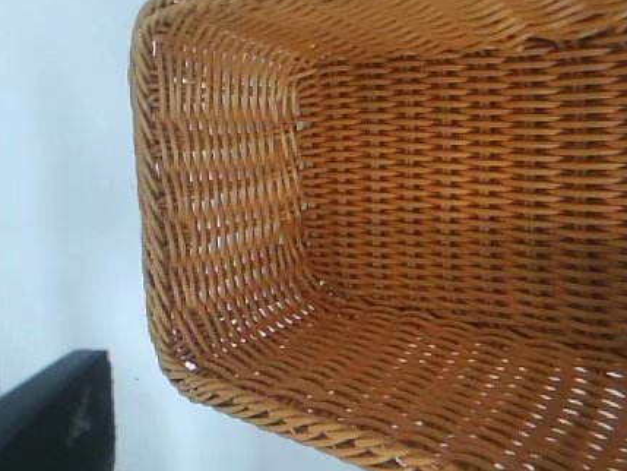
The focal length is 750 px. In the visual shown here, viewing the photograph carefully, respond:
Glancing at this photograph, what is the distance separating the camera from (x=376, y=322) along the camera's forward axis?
363 millimetres

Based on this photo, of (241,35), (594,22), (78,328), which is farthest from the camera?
(78,328)

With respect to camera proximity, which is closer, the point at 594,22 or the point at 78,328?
the point at 594,22

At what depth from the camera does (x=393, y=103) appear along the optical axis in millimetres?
347

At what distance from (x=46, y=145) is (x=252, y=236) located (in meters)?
0.322

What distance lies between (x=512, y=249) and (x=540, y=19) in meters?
0.096

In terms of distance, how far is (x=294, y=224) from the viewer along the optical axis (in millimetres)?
404

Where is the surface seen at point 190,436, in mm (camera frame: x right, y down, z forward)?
(-86, 144, 544)

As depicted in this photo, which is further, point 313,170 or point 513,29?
point 313,170

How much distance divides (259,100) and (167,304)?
0.114 metres

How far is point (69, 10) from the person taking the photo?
1.900 feet

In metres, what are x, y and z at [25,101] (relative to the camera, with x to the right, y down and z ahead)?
(-0.246, -0.115, 0.660)

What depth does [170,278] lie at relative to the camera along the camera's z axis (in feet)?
1.235

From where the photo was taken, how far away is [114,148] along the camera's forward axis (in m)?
0.559

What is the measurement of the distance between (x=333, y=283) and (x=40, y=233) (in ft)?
1.250

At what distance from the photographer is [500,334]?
1.044ft

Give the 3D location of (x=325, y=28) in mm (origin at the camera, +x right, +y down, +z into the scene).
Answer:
(6, -92, 326)

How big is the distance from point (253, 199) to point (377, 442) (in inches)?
6.47

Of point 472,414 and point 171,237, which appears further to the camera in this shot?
point 171,237

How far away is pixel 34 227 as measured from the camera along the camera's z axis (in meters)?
0.686

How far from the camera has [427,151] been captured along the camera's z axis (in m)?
0.337

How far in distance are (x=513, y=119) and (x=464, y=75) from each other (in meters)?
0.032

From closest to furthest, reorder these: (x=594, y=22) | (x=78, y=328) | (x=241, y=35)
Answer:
(x=594, y=22), (x=241, y=35), (x=78, y=328)
